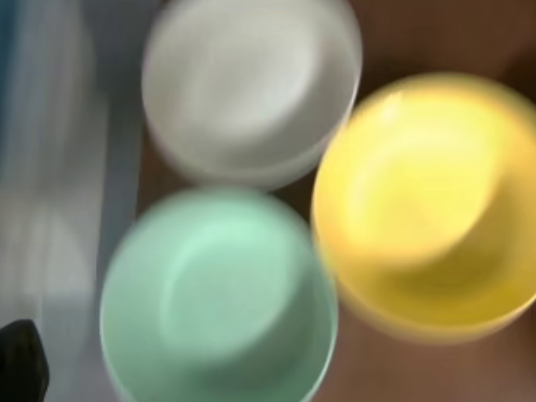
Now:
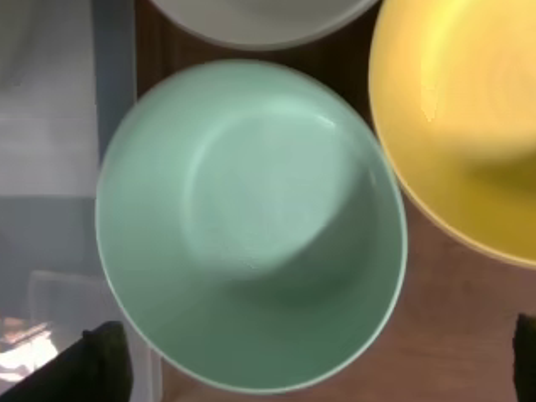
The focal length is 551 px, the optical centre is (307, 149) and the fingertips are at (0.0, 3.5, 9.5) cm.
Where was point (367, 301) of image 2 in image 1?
[303, 376]
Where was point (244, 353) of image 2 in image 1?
out of view
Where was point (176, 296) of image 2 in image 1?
[152, 375]
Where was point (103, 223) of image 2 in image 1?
[107, 312]
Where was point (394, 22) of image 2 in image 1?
[330, 174]
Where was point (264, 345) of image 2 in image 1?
out of view
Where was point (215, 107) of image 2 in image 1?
[195, 228]
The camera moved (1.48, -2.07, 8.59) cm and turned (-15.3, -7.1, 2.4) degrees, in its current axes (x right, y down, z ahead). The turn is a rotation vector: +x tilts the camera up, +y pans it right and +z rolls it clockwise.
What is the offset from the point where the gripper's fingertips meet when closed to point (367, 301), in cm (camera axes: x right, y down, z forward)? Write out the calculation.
Same point in image 1: (303, 376)
Lens distortion: small
Corrected for the turn = (303, 376) rotated by (15.3, 7.1, -2.4) degrees = (376, 217)
Disparity in y = 217 - 301 = -84 px
Pixels from centre = 217 - 149 = 68 px
Depth = (focal length * move down - pixels from centre * move ahead) / disparity = (551 * (-2.07) - 68 * 8.59) / (-84) = (-1140.57 - 584.12) / (-84) = -1724.69 / (-84) = 20.5 cm
Right of the camera = (x - centre x) * depth / focal length = (367 - 307) * 20.5 / 551 = 2.2 cm
Down from the camera = (y - centre y) * depth / focal length = (301 - 149) * 20.5 / 551 = 5.7 cm
From the fingertips = (right, down, depth) - fingertips = (2.2, 5.7, 20.5) - (0.0, 3.5, 9.5) = (2.2, 2.2, 11.0) cm
Would closing now pinch that exact spot? no
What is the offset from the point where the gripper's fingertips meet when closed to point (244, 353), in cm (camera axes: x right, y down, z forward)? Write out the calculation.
Same point in image 1: out of view, so can't triangulate
Depth ~ 22.0 cm
Right of the camera = (x - centre x) * depth / focal length = (244 - 307) * 22.0 / 551 = -2.5 cm
Down from the camera = (y - centre y) * depth / focal length = (353 - 149) * 22.0 / 551 = 8.1 cm
From the fingertips = (right, down, depth) - fingertips = (-2.5, 8.1, 22.0) - (0.0, 3.5, 9.5) = (-2.5, 4.6, 12.5) cm
Would closing now pinch that exact spot? no
